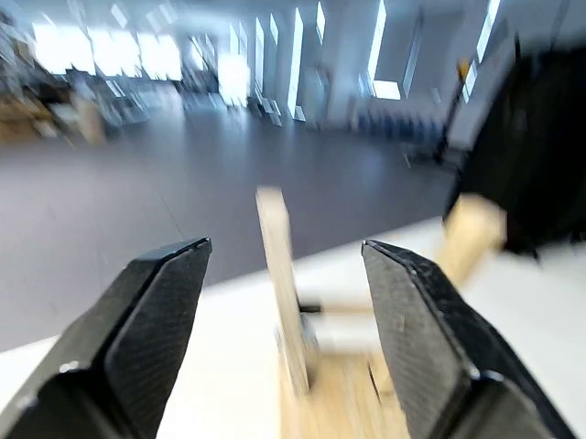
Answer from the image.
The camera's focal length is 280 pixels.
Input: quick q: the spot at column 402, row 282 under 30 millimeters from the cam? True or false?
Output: false
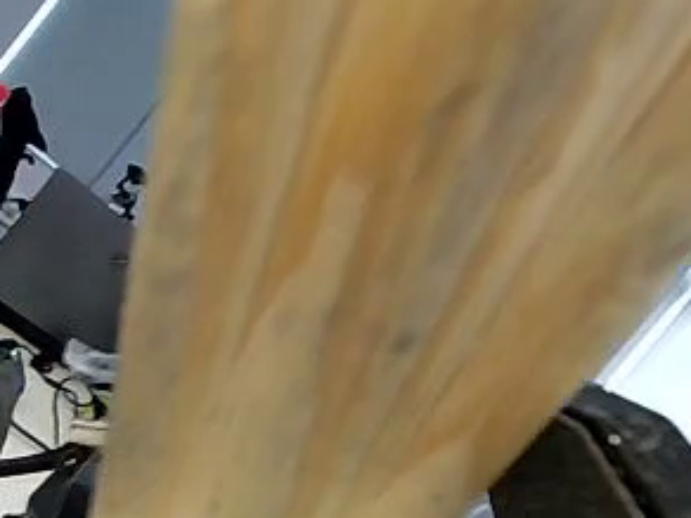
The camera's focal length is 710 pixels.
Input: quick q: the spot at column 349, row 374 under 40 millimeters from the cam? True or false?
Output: false
